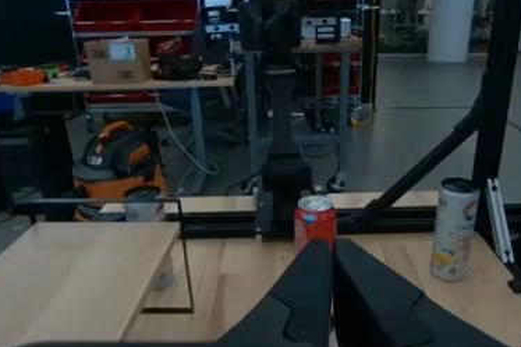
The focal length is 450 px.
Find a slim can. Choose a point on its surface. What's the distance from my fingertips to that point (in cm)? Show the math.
Where the fingertips would meet: pixel (340, 264), depth ≈ 11.0 cm
Slim can: pixel (457, 197), depth ≈ 65.5 cm
Forward = object depth − fingertip depth = 65.5 − 11.0 = 54.5 cm
Right of the fingertips ≈ 22.2 cm
Down from the fingertips ≈ -0.3 cm
Total distance = √(forward² + right² + down²) = √(54.5² + 22.2² + (-0.3)²) = 58.8 cm
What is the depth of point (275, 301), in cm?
7.2
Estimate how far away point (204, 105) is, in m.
3.067
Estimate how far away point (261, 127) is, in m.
3.192
